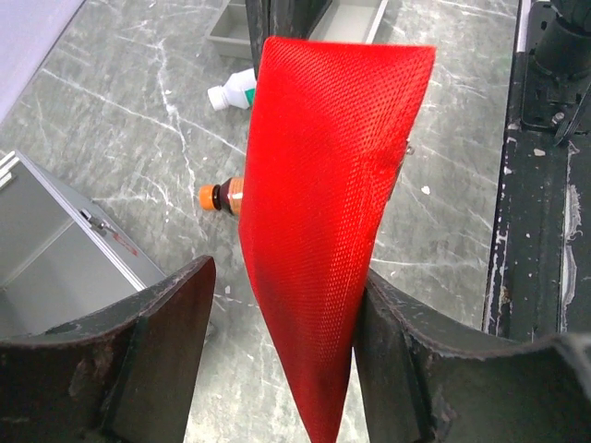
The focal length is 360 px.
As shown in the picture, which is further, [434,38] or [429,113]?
[434,38]

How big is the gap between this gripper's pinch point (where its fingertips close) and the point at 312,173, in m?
0.05

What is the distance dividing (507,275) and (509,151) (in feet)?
0.47

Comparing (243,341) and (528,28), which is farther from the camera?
(528,28)

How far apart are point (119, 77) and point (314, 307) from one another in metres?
0.58

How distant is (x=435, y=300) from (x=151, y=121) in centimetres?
43.3

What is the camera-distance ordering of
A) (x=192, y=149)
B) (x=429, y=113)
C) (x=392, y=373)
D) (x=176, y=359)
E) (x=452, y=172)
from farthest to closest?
(x=192, y=149)
(x=429, y=113)
(x=452, y=172)
(x=176, y=359)
(x=392, y=373)

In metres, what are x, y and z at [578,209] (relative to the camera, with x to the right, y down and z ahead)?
(0.286, -0.015, 0.359)

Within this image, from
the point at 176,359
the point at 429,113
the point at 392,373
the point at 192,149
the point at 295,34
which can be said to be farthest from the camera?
the point at 192,149

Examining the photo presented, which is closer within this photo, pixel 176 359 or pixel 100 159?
pixel 176 359

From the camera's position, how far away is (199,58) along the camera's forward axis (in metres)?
0.54

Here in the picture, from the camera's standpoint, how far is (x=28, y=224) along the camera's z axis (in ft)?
1.36

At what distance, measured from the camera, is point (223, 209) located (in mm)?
416

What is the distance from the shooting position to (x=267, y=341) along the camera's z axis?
36.5cm

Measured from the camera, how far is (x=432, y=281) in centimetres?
36.1

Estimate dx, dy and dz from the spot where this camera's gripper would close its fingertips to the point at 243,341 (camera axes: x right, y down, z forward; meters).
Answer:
(-0.054, 0.102, 0.219)

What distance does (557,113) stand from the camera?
1.293ft

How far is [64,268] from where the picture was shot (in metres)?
0.43

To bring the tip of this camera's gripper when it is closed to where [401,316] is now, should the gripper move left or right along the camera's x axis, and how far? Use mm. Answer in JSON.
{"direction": "right", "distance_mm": 24}

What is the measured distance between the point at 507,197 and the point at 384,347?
36.4cm

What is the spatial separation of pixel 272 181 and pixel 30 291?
1.447ft

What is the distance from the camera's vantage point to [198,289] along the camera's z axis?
0.400ft

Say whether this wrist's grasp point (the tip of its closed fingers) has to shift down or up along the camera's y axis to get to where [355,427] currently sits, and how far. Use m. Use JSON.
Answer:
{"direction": "down", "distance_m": 0.165}

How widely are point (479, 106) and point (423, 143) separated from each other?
85mm

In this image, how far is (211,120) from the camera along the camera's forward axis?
49.0cm

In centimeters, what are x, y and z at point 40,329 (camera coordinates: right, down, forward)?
(-29.0, 12.1, 40.8)

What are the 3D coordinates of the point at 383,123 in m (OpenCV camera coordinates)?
(0.022, -0.025, 0.090)
